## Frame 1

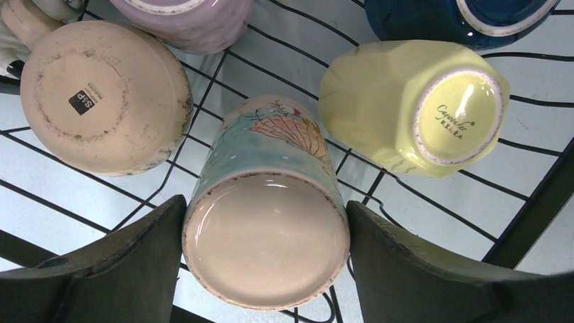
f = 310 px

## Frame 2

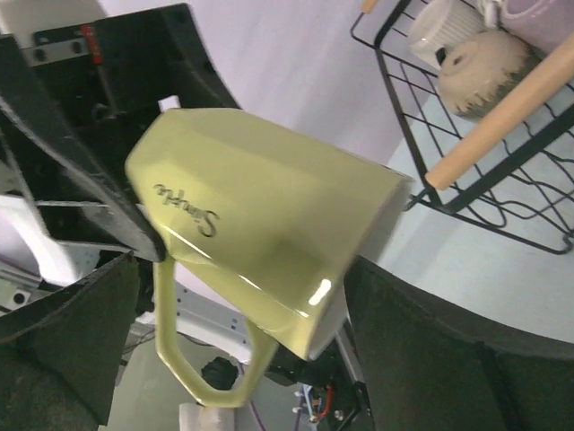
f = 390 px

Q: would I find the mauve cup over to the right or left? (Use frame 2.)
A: right
